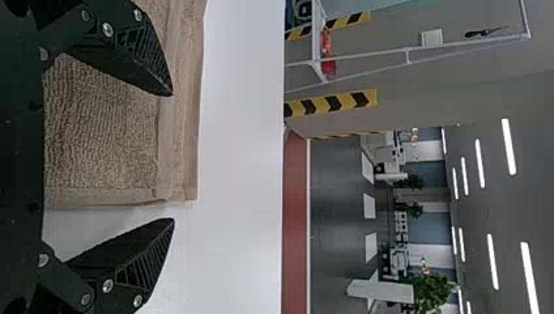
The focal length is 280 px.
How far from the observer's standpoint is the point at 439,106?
2.017 m

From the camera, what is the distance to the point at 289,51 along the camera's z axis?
2288mm

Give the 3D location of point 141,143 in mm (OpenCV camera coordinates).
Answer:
(-92, -8, 187)

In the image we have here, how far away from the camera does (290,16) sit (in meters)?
2.380

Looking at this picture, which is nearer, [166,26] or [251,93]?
[166,26]

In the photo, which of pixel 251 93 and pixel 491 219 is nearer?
pixel 251 93

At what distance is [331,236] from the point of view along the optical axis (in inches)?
148.32

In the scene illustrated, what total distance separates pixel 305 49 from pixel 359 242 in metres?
4.423

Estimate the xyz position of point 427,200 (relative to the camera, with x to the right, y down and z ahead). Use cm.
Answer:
(660.9, 202.8, 1271.8)

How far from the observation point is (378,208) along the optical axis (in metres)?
8.589

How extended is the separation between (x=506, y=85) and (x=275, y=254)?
1.996m

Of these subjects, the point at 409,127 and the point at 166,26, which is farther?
the point at 409,127

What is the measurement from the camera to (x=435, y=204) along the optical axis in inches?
492.65

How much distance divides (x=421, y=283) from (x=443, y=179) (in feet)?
19.560

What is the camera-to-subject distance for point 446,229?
477.13 inches

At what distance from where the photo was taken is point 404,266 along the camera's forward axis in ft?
27.525

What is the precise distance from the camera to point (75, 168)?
14.9cm

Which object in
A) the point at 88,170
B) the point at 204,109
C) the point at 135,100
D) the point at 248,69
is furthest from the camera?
the point at 248,69

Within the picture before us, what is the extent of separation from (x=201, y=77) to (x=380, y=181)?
10199 mm

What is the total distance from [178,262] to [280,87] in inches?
10.80

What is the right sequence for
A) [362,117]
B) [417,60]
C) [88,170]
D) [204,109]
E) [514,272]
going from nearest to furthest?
[88,170]
[204,109]
[417,60]
[362,117]
[514,272]

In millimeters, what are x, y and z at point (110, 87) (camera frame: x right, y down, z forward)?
(-104, -42, 172)

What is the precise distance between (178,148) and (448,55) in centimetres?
190.1
